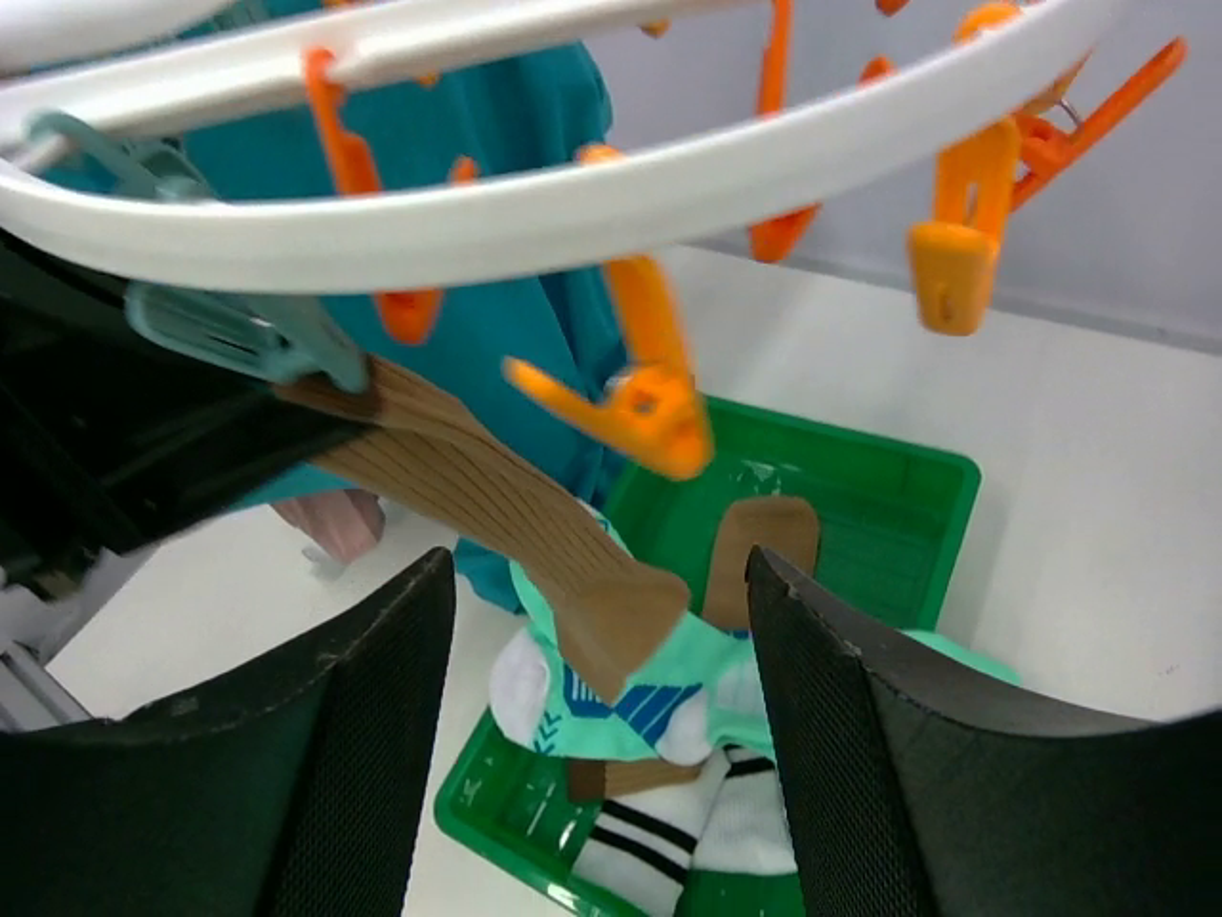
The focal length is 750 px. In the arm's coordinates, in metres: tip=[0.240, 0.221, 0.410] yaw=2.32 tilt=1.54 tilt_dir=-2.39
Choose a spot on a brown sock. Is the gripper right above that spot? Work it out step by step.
Brown sock: at (426, 453)
Where the gripper would land: (761, 886)
Error right in the picture ≈ -0.064 m
Error up in the picture ≈ 0.071 m
Picture right, in the arm's axes = (cos(yaw), sin(yaw)) = (cos(2.32), sin(2.32)) = (-0.681, 0.732)
Picture up, in the arm's axes = (-sin(yaw), cos(yaw)) = (-0.732, -0.681)
Move = error right · picture right + error up · picture up = -0.064 · (-0.681, 0.732) + 0.071 · (-0.732, -0.681) = (-0.008, -0.095) m
Goal = tip + move = (0.240, 0.221) + (-0.008, -0.095) = (0.232, 0.126) m
Length of the move = √((-0.008)² + (-0.095)²) = 0.095 m
Lined up (within 0.02 m)? 0.095 ≥ 0.02, so no
